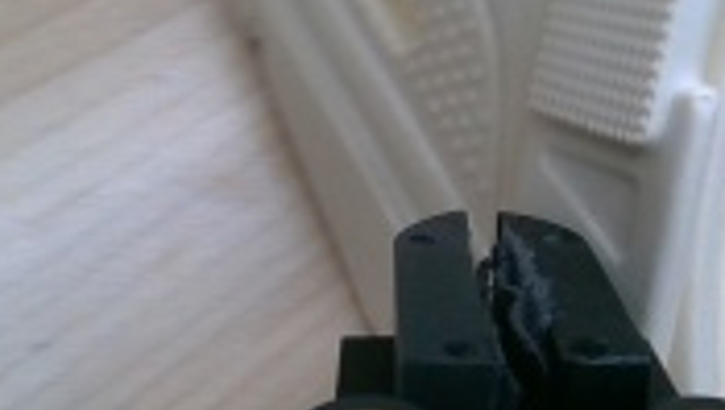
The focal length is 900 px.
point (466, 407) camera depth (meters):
0.077
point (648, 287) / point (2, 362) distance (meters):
0.095
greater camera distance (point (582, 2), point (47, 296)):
point (47, 296)
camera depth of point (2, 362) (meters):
0.136
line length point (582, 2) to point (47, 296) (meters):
0.091
